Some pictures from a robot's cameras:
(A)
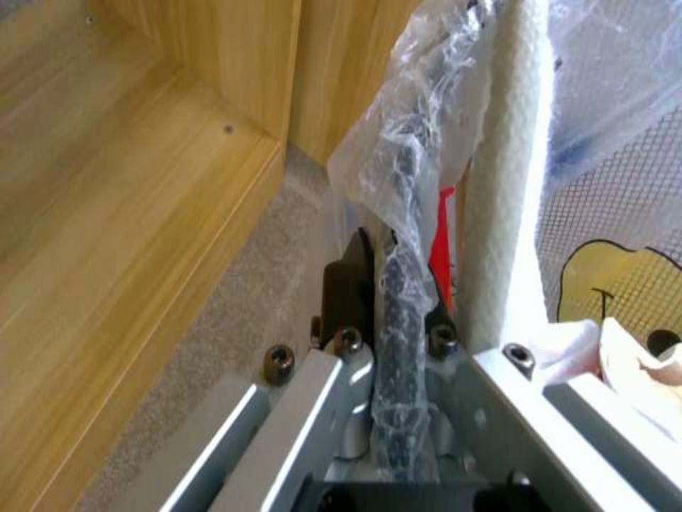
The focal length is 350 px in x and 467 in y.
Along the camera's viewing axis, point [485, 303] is 102 millimetres out.
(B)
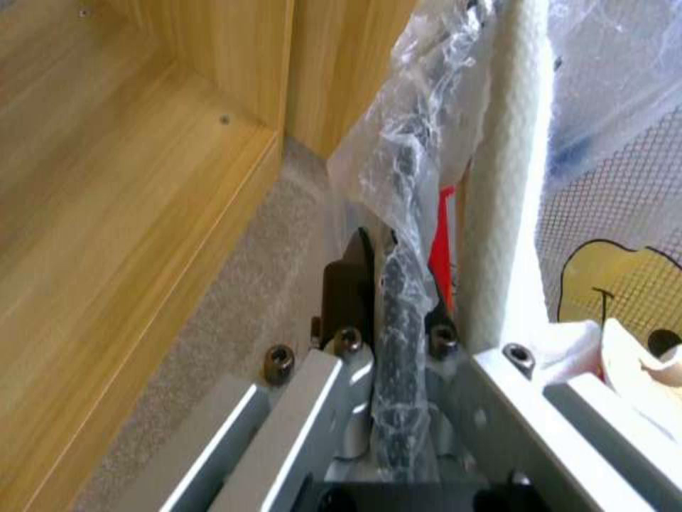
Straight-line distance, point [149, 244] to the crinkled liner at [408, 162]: 403 millimetres.
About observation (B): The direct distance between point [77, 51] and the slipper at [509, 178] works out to 632 millimetres.
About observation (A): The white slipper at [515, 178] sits 99 millimetres from the camera.
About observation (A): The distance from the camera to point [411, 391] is 98 millimetres.
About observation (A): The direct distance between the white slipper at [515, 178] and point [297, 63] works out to 491 millimetres.
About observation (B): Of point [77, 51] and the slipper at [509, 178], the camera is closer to the slipper at [509, 178].
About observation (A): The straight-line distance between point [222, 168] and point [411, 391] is 454 millimetres.
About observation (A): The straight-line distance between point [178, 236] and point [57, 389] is 173 millimetres.
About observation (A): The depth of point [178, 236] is 443 millimetres.
